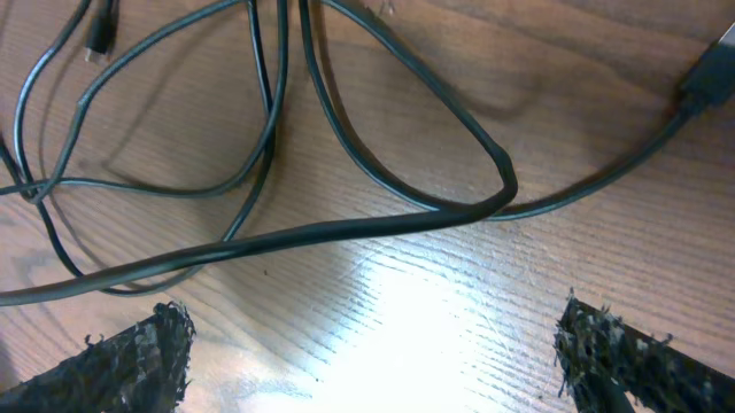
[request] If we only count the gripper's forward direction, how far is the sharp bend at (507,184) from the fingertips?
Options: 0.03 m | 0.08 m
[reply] 0.08 m
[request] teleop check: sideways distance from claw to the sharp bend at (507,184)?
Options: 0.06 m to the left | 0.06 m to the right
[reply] 0.06 m to the right
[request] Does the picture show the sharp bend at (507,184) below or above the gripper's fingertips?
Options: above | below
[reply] above
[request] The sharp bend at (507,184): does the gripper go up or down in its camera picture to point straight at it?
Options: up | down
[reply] up
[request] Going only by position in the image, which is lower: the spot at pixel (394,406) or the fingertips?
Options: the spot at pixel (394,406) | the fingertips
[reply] the spot at pixel (394,406)
